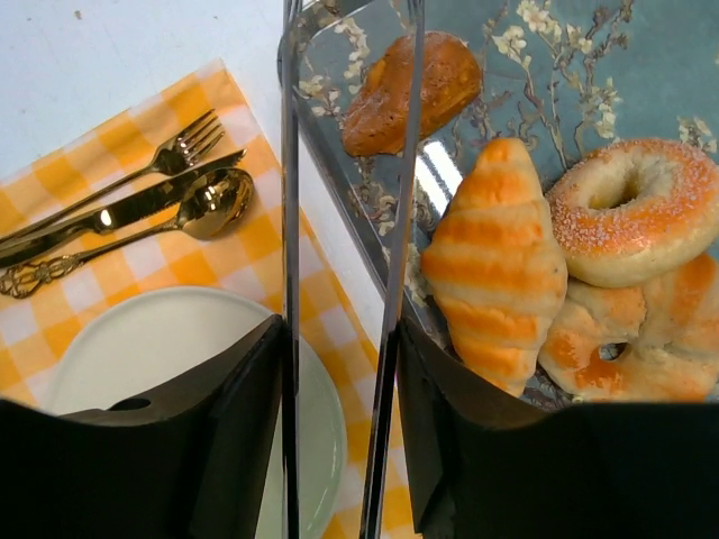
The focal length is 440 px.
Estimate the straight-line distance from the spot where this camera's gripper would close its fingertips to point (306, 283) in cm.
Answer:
14.7

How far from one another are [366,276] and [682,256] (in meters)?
0.177

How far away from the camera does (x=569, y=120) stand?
0.933 ft

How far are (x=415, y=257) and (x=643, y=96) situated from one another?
0.181 meters

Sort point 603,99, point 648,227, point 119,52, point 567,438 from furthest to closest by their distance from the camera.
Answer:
1. point 119,52
2. point 603,99
3. point 648,227
4. point 567,438

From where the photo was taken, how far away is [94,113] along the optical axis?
1.026ft

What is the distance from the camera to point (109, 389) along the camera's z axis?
30.2cm

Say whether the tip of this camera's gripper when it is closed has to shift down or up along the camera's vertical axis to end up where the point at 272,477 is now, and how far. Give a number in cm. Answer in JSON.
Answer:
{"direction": "down", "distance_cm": 11.9}

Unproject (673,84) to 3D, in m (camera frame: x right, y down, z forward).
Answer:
(0.202, -0.124, 0.281)

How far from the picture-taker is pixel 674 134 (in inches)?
11.04

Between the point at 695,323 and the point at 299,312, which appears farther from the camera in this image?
the point at 299,312

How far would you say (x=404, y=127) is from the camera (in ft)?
0.916

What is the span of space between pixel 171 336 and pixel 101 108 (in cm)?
17.2

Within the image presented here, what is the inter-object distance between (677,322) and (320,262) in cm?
20.8

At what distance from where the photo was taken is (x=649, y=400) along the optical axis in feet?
0.852

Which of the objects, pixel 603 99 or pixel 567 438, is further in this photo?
pixel 603 99

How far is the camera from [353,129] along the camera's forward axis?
0.943ft

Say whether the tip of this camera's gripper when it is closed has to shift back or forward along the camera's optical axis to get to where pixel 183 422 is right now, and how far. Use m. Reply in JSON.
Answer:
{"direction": "back", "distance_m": 0.085}

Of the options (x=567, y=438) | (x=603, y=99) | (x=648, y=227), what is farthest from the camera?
(x=603, y=99)

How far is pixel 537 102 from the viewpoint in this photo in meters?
0.286

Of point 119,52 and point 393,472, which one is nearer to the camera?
point 393,472

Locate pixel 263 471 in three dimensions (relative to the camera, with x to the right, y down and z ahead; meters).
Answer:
(-0.026, 0.052, 0.117)

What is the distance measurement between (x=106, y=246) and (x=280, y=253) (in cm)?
12.6

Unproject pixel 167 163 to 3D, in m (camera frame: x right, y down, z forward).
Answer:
(-0.133, -0.078, 0.303)

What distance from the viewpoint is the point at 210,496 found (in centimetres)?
7.6

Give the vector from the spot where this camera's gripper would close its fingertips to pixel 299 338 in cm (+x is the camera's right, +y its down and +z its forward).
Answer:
(-3.4, 2.5, 14.2)

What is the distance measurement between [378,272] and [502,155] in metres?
0.109
